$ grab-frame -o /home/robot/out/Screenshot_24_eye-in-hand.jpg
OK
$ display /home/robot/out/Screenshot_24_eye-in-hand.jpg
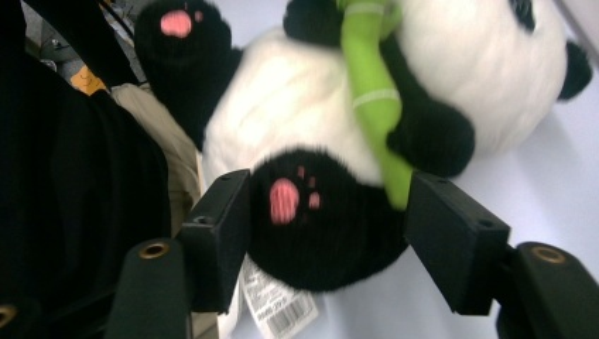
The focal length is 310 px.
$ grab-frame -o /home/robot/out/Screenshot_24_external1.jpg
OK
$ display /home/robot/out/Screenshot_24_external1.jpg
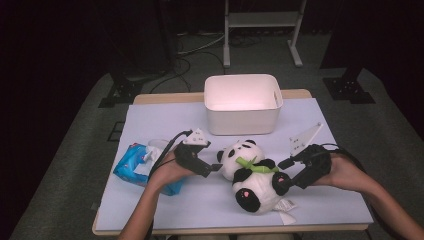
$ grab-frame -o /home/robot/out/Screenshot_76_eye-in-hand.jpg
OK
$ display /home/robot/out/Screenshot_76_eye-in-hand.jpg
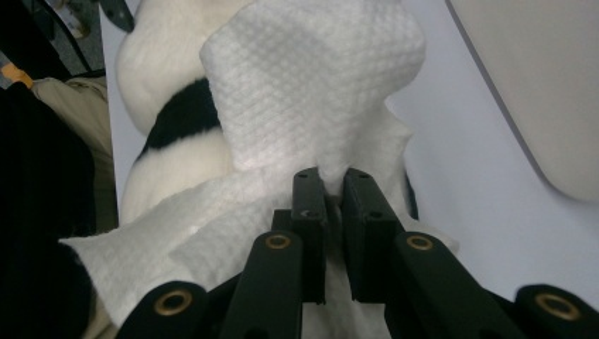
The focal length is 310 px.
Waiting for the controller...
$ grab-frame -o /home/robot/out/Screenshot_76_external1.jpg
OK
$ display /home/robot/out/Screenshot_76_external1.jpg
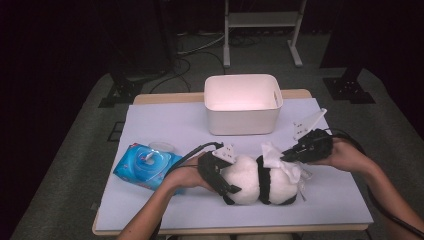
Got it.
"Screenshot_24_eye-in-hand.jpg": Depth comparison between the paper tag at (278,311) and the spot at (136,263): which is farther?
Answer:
The paper tag at (278,311) is the more distant one.
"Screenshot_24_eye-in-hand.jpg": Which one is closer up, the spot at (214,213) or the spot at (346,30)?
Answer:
That would be the spot at (214,213).
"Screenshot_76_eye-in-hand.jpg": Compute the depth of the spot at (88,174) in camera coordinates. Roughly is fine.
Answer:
Its depth is about 35 cm.
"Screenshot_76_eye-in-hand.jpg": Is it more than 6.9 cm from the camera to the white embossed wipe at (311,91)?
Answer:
Yes
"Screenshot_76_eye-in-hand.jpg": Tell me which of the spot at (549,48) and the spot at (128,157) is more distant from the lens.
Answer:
That would be the spot at (128,157).
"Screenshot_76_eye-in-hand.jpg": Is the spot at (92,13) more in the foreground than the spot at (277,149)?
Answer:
No
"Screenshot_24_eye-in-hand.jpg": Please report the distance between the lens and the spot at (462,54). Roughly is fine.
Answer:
Close to 14 cm.
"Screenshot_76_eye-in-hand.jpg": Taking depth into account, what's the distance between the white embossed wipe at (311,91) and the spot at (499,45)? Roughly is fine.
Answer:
About 22 cm apart.
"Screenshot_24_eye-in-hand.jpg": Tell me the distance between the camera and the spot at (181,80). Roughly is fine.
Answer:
The camera is 15 cm from the spot at (181,80).
